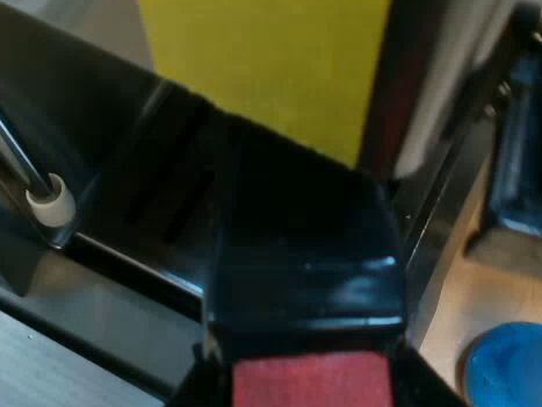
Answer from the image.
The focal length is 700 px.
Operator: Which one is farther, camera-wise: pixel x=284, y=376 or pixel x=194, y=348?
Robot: pixel x=194, y=348
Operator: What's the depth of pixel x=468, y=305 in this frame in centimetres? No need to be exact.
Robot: 31
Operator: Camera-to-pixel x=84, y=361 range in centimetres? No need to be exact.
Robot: 24
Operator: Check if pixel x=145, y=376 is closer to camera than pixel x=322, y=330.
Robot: No
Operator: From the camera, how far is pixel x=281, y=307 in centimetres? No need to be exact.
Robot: 9
